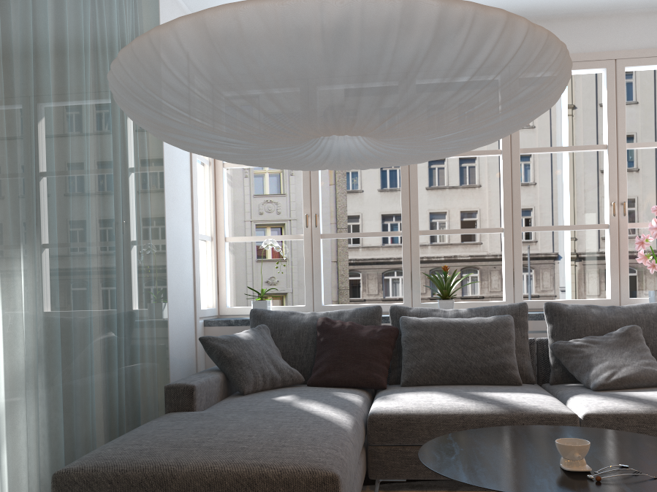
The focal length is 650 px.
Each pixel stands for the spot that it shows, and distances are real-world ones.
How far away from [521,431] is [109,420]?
1.83 metres

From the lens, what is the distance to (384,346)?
12.0 ft

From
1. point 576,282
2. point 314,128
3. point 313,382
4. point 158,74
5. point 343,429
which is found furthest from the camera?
point 576,282

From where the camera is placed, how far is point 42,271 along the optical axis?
8.05ft

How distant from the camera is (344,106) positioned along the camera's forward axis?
69.3 inches

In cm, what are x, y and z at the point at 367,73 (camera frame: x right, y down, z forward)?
(10, -42, 163)

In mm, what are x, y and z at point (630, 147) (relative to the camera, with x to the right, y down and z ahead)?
(2007, -655, 4342)

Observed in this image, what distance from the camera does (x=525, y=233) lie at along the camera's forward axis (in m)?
55.8

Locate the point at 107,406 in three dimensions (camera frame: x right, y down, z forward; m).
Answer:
(-1.00, 0.73, 2.89)

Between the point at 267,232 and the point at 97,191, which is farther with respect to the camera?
the point at 267,232

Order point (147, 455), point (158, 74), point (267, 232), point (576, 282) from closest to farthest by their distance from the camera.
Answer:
point (158, 74)
point (147, 455)
point (576, 282)
point (267, 232)

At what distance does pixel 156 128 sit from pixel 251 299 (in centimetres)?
6165

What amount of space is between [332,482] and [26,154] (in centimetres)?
161

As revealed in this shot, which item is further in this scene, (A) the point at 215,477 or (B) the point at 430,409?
(B) the point at 430,409

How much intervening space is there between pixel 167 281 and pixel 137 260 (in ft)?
1.37

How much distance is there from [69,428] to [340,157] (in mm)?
1529

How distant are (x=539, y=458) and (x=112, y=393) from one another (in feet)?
6.47

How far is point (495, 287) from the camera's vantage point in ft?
185

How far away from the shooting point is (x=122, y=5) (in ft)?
10.9

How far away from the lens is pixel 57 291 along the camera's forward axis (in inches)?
100

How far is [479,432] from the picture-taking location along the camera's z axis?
2.18 m

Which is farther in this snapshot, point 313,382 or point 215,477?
point 313,382

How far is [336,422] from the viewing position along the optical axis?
104 inches
